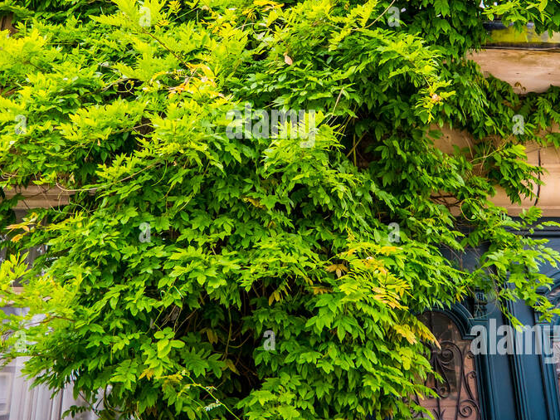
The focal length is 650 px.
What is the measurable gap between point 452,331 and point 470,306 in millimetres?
264

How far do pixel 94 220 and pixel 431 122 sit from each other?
2.72 metres

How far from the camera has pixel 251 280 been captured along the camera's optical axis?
139 inches

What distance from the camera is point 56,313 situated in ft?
11.1

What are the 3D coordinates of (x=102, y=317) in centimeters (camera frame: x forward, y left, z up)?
(363, 99, -59)

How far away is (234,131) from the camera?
12.0 feet

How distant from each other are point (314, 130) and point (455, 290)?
4.95 ft

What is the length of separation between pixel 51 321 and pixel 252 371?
1.24 meters

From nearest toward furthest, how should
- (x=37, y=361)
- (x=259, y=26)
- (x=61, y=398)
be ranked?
(x=37, y=361), (x=259, y=26), (x=61, y=398)

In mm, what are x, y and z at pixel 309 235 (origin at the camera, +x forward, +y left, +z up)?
(3810, -170, -144)

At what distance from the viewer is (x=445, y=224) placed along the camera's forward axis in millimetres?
4666

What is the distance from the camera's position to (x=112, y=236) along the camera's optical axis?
11.8ft

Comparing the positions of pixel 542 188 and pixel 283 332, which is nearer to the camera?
pixel 283 332

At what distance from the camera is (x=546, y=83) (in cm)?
540

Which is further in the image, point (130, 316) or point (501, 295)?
point (501, 295)

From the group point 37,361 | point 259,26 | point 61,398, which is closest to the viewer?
point 37,361

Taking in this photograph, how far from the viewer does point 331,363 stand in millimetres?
3521

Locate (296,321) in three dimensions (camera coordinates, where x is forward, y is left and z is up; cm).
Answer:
(373, -9, -63)

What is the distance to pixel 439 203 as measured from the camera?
197 inches

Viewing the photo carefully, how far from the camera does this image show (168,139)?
347 centimetres

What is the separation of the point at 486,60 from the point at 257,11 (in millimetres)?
1923

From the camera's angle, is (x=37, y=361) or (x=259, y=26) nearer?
(x=37, y=361)

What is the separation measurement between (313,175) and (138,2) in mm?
2060
